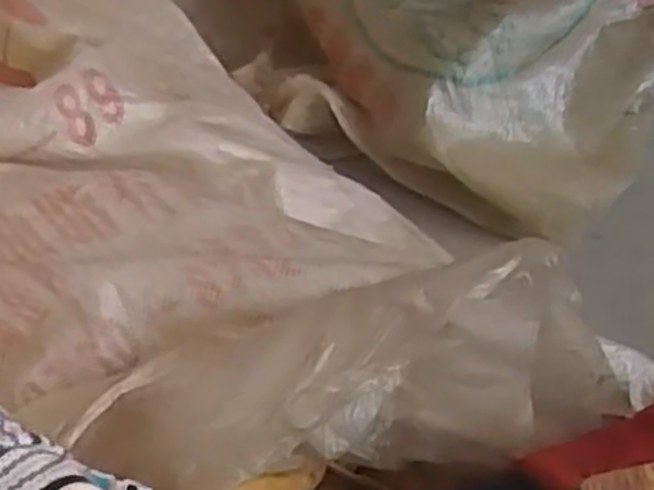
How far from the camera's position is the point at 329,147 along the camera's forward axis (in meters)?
0.92

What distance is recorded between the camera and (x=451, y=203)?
0.86 metres

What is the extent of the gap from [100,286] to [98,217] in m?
0.10

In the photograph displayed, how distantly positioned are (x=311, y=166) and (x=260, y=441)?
1.319 ft

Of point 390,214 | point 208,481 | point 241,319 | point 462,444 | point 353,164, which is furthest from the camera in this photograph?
point 353,164

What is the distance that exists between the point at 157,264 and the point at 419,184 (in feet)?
1.30

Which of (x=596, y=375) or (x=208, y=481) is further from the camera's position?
(x=596, y=375)

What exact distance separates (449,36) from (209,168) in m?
0.28

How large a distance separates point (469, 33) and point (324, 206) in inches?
9.26

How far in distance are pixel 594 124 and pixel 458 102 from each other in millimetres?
160

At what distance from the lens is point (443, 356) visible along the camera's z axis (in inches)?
22.80

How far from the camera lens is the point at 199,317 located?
51.2cm

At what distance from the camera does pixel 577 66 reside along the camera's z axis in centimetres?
86.8

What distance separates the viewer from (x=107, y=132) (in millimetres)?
671

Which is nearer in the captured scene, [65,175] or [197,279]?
[197,279]

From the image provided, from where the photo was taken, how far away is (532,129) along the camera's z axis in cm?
85.2

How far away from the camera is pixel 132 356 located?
0.50 metres

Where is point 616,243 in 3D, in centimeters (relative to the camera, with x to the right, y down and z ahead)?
(28.3, -0.1, 81.8)

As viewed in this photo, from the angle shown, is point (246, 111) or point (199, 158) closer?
point (199, 158)

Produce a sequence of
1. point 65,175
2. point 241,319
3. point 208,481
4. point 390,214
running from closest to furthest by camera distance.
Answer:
point 208,481 → point 241,319 → point 65,175 → point 390,214

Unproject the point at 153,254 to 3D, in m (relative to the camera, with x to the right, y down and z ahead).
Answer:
(-0.108, 0.006, 0.539)

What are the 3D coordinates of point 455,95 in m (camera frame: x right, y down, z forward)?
(0.121, -0.141, 0.803)

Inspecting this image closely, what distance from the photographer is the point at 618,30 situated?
866 millimetres
